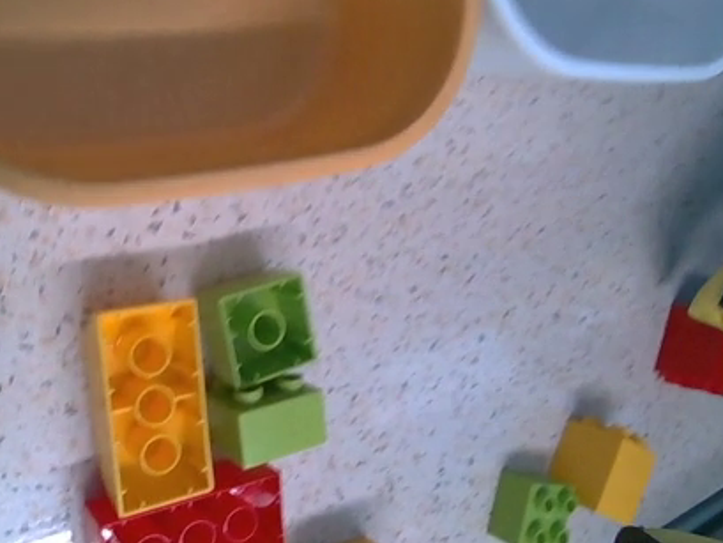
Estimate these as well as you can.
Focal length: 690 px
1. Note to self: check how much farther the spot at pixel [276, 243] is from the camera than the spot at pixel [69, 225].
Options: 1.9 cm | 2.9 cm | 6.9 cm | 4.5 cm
4.5 cm
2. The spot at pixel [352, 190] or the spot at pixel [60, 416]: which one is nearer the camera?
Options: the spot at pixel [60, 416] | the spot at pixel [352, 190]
the spot at pixel [60, 416]
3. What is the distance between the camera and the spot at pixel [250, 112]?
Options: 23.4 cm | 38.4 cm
23.4 cm
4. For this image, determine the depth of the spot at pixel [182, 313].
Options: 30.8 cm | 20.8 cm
20.8 cm
